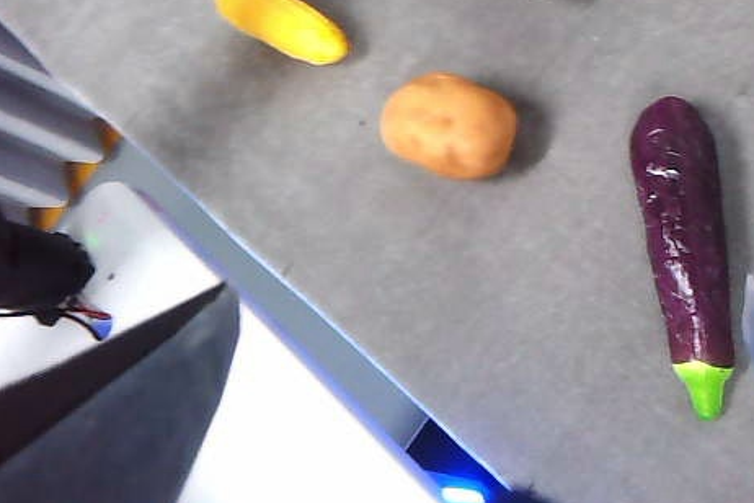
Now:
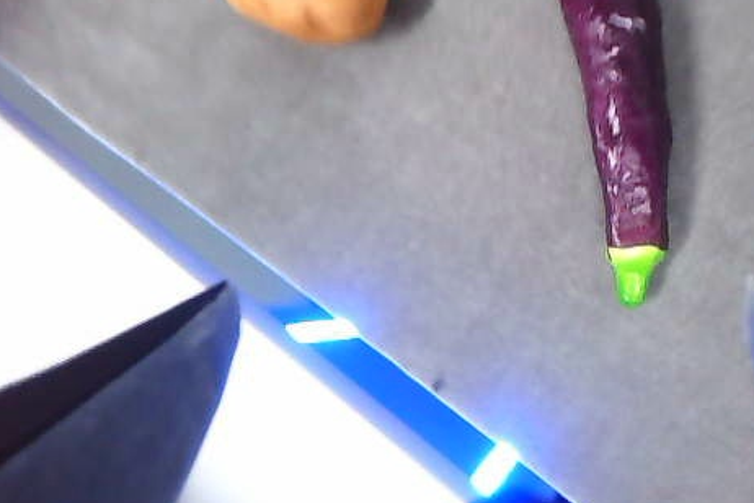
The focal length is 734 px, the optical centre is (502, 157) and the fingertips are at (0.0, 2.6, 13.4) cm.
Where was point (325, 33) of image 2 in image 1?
[461, 168]
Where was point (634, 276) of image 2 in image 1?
[707, 392]
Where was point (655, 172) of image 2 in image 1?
[722, 296]
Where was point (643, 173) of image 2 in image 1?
[716, 296]
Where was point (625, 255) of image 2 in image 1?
[691, 368]
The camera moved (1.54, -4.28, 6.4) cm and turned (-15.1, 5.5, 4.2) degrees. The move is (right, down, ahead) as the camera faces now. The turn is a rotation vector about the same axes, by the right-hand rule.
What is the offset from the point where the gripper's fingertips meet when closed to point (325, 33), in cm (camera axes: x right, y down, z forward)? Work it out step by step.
Match in image 1: (461, 168)
Lens distortion: small
Corrected for the turn = (461, 168) rotated by (15.1, -5.5, -4.2) degrees = (381, -24)
Parallax in y = -24 - 33 = -57 px
Pixels from centre = -24 - 157 = -181 px
Depth = (focal length · move down - pixels from centre · move ahead) / parallax = (734 · (-4.28) - (-181) · 6.4) / (-57) = (-3141.52 - (-1158.4)) / (-57) = -1983.12 / (-57) = 34.8 cm
Right of the camera = (x - centre x) · depth / focal length = (325 - 502) · 34.8 / 734 = -8.4 cm
Down from the camera = (y - centre y) · depth / focal length = (33 - 157) · 34.8 / 734 = -5.9 cm
Offset = (right, down, depth) - fingertips = (-8.4, -5.9, 34.8) - (0.0, 2.6, 13.4) = (-8.4, -8.5, 21.4) cm
Between the fingers? no
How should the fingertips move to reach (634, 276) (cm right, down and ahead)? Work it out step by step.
Match in image 1: (707, 392)
Lens distortion: small
Corrected for the turn = (707, 392) rotated by (15.1, -5.5, -4.2) degrees = (634, 176)
Parallax in y = 176 - 276 = -100 px
Pixels from centre = 176 - 157 = 19 px
Depth = (focal length · move down - pixels from centre · move ahead) / parallax = (734 · (-4.28) - 19 · 6.4) / (-100) = (-3141.52 - 121.6) / (-100) = -3263.12 / (-100) = 32.6 cm
Right of the camera = (x - centre x) · depth / focal length = (634 - 502) · 32.6 / 734 = 5.9 cm
Down from the camera = (y - centre y) · depth / focal length = (276 - 157) · 32.6 / 734 = 5.3 cm
Offset = (right, down, depth) - fingertips = (5.9, 5.3, 32.6) - (0.0, 2.6, 13.4) = (5.9, 2.7, 19.2) cm
Between the fingers? no
